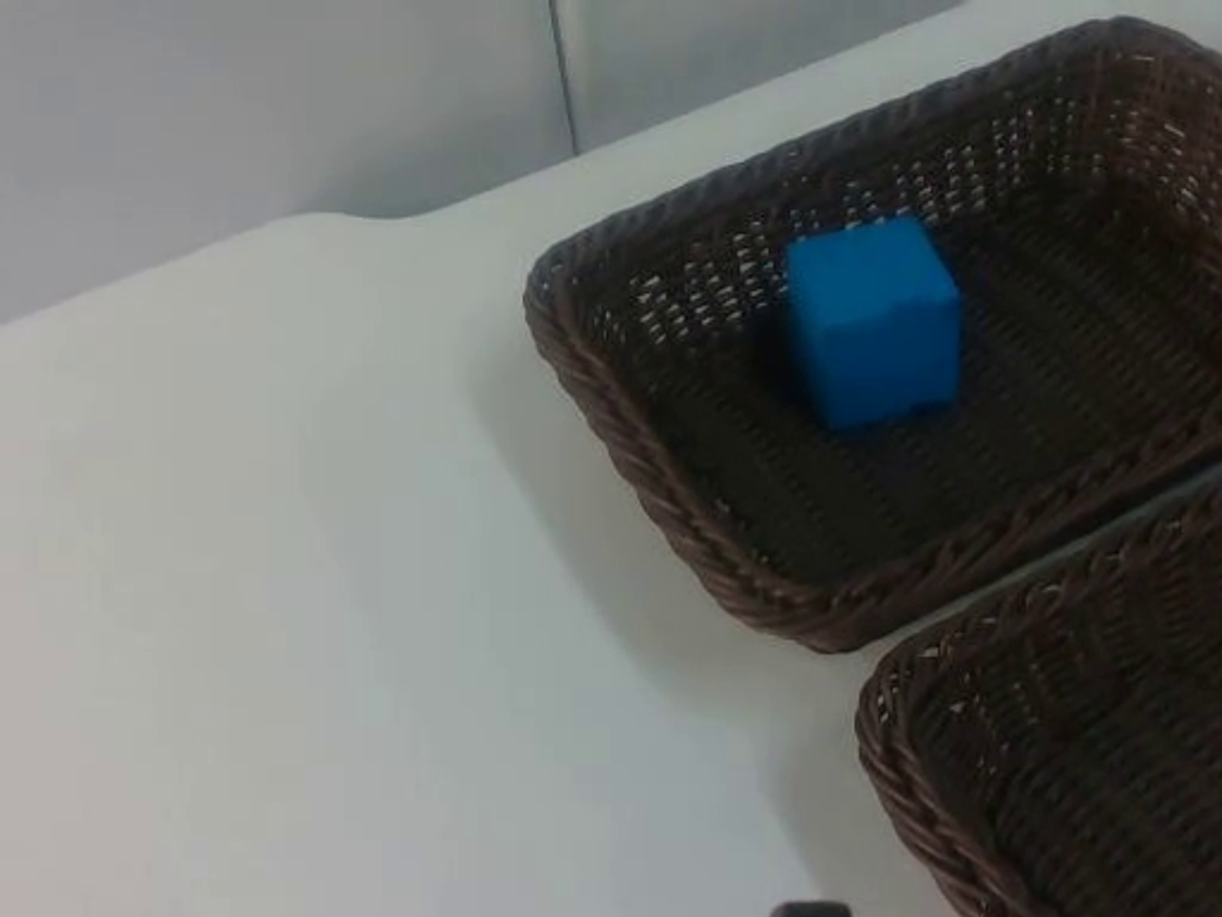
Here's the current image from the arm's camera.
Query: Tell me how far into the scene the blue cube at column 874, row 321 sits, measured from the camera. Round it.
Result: about 50 cm
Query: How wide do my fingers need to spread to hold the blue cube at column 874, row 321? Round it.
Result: about 6 cm
